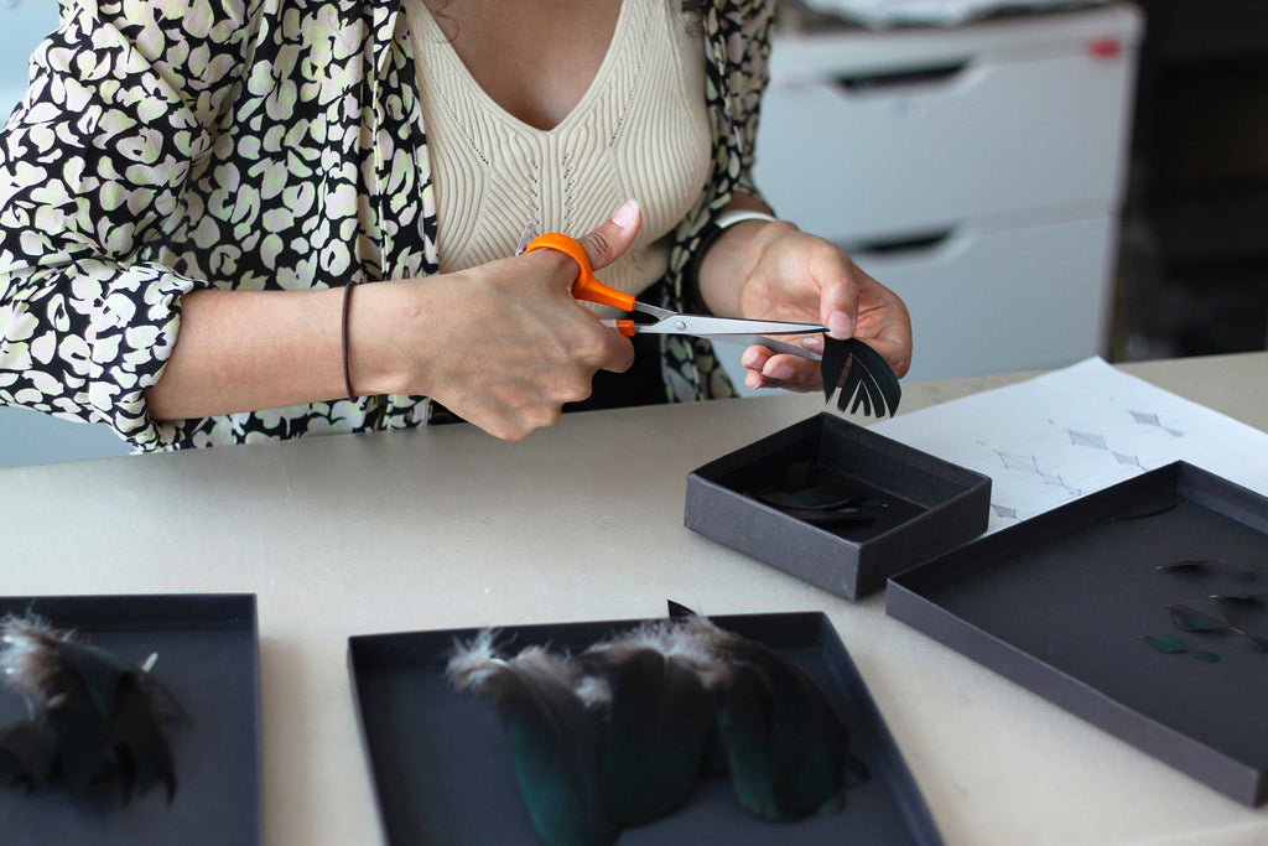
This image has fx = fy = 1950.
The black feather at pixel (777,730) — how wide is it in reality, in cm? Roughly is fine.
4 centimeters
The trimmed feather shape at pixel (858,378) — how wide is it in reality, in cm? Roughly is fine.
3 centimeters
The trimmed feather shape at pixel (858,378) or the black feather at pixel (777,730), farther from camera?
the trimmed feather shape
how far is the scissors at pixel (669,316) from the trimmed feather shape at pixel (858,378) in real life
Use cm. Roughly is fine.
10 centimeters
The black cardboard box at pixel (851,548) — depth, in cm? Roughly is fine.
86 centimeters
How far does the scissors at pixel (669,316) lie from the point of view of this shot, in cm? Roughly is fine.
96 centimeters
